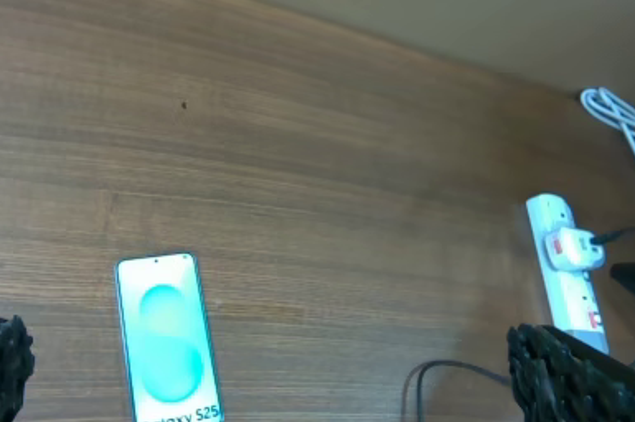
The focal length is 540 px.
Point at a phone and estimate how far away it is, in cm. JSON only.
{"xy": [172, 379], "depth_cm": 42.7}
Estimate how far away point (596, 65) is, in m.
0.807
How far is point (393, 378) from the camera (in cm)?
51.6
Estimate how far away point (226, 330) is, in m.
0.468
